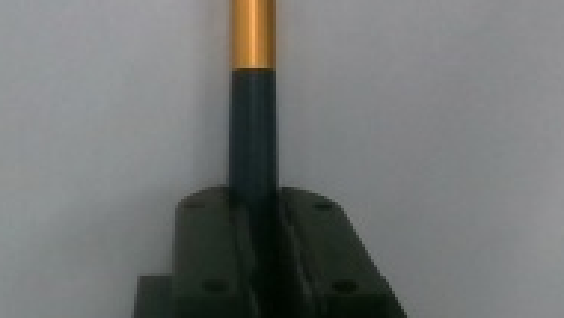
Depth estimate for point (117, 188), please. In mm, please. 109mm
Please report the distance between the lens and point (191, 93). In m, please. 0.113m
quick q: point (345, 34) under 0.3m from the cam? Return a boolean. true
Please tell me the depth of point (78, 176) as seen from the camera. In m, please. 0.108m
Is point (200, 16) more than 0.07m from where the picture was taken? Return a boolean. true
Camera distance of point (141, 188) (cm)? 11.0cm
